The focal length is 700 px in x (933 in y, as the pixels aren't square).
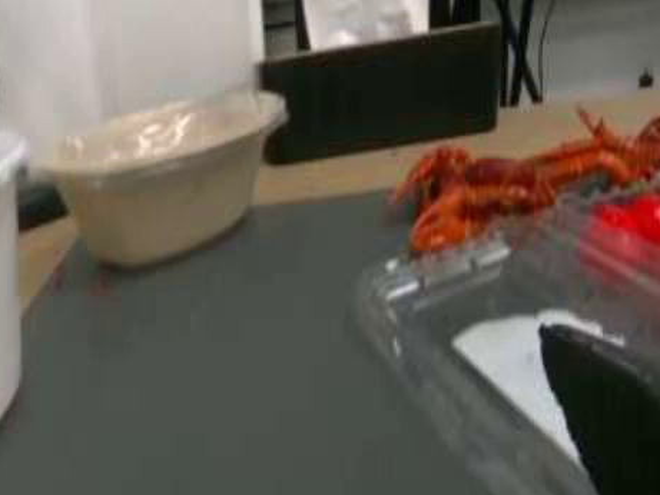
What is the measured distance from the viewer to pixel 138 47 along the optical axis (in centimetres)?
71.9

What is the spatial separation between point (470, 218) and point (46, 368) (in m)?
0.26

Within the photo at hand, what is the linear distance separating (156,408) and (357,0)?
0.49m

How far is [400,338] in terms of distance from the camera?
0.33 metres

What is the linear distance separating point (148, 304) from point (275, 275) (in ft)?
0.26

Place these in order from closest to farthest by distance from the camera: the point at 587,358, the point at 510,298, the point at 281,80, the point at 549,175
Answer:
the point at 587,358 → the point at 510,298 → the point at 549,175 → the point at 281,80

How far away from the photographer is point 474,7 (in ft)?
7.16

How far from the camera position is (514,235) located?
39.3 cm

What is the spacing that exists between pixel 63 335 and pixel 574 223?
0.27 m

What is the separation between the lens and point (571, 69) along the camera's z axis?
2.85m

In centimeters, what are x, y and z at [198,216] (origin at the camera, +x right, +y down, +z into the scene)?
(-9.0, -1.5, 46.7)

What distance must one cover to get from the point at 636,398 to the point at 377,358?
22.6 centimetres

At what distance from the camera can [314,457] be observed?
0.875 ft

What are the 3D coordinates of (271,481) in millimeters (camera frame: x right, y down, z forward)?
(-22, 65, 254)

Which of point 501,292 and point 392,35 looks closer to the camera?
point 501,292

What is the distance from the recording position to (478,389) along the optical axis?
29.4cm

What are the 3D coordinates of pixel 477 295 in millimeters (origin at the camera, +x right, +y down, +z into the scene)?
(71, 19, 364)

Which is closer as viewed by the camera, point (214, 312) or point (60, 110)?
point (214, 312)

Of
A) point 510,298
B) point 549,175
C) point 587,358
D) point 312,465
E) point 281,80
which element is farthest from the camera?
point 281,80

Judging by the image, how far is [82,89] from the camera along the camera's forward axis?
2.453ft

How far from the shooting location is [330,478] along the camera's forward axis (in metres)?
0.25

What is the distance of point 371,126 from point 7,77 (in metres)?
0.40
